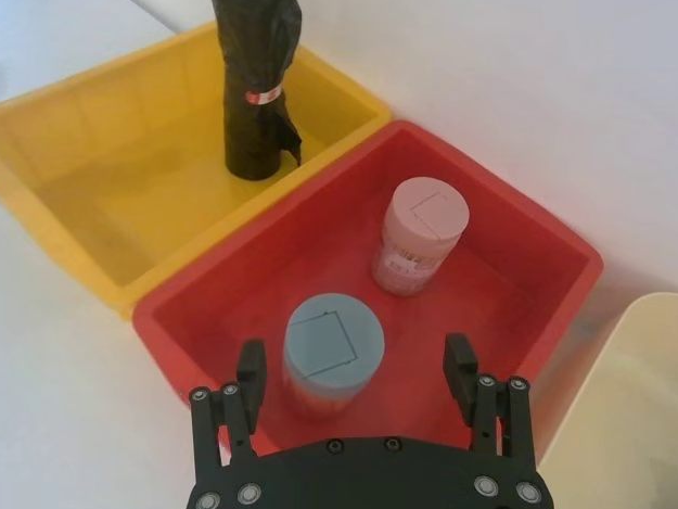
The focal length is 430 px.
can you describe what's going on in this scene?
a black two-fingered gripper is reaching over a red tray that holds two lidded containers, one with a grey-blue lid and one pink. next to it is a yellow tray with something wrapped in black standing in it, and part of a cream-coloured container shows at the right. it's all on a pale surface by a white wall.
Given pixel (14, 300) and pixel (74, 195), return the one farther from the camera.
Pixel (74, 195)
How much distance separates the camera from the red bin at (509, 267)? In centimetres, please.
32.7 centimetres
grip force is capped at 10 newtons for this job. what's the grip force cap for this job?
the grip force is capped at 10 newtons.
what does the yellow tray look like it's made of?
plastic, by the look of it
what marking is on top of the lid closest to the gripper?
dark lines forming a square-ish outline
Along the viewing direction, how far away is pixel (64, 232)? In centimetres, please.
23.3 centimetres
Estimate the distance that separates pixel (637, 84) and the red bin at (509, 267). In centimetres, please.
14.7 centimetres
